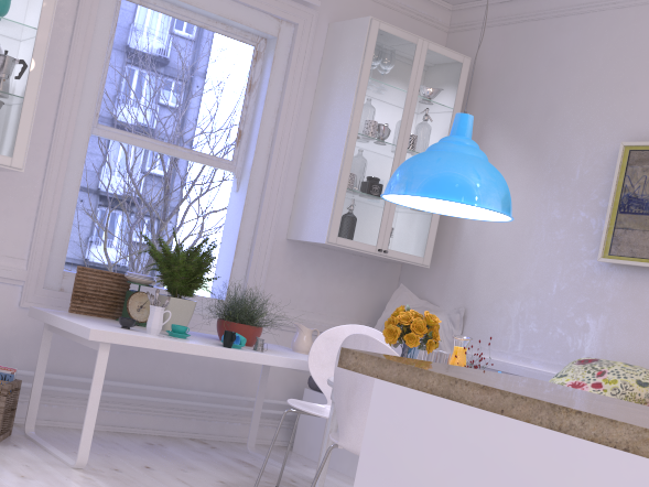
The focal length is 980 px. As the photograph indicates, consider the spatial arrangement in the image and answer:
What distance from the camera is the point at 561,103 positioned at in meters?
5.65

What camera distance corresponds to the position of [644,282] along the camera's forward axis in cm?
501

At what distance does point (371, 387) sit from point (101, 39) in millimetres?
2710

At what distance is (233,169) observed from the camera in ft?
18.9

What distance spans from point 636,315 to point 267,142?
226cm

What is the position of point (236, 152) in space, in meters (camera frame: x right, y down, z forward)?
(-0.52, -0.53, 5.76)

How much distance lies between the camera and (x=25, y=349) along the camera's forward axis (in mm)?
4925

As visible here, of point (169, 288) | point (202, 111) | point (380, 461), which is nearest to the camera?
point (380, 461)

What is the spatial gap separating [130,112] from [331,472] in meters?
2.26

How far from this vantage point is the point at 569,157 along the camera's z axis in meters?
5.53

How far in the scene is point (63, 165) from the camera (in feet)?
16.3

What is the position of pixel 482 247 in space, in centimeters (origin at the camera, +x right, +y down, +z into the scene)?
(94, 3, 591)

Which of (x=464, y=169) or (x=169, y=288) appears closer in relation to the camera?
(x=464, y=169)

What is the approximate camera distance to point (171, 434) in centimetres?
539

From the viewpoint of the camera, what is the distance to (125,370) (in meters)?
5.28

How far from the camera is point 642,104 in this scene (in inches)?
206

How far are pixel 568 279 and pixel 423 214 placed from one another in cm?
100

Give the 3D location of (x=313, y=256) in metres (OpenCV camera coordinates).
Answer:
(-0.07, 0.08, 5.99)

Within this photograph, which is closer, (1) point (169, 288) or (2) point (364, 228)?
(1) point (169, 288)

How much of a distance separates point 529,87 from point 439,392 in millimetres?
4228

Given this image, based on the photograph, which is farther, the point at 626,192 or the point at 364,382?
the point at 626,192

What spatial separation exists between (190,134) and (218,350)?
162 centimetres

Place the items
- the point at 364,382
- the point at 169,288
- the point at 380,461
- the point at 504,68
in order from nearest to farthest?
the point at 380,461
the point at 364,382
the point at 169,288
the point at 504,68
